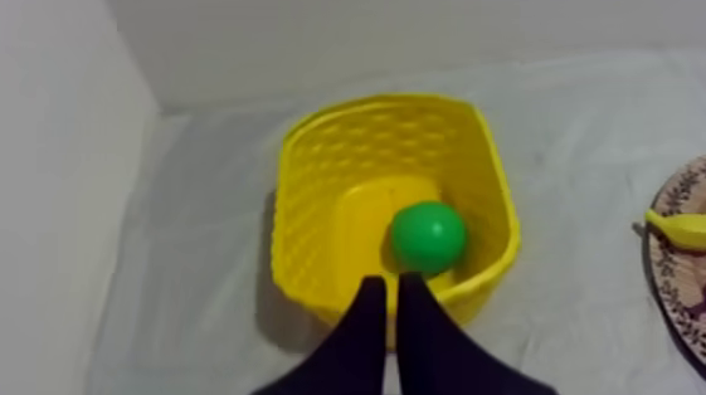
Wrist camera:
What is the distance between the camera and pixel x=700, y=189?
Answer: 45.0 cm
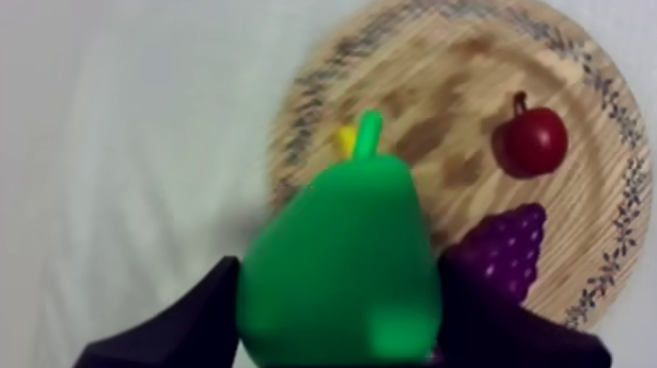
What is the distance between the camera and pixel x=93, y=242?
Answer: 38.5 cm
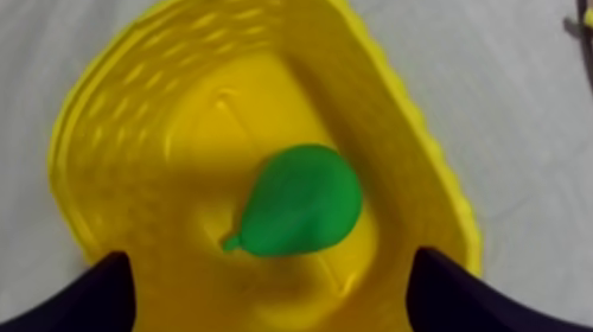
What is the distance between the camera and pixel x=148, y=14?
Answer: 22.6 cm
